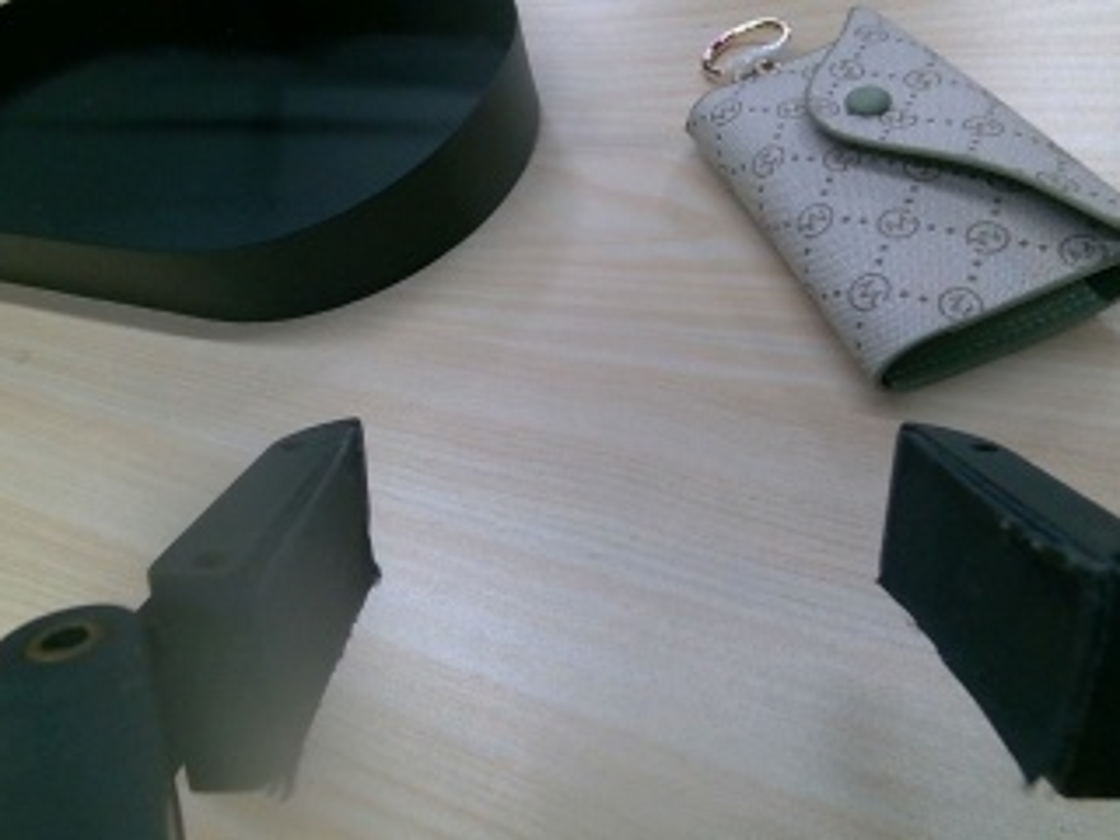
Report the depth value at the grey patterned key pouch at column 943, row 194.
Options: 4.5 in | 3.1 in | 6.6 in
6.6 in

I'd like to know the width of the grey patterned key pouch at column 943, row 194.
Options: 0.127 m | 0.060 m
0.060 m

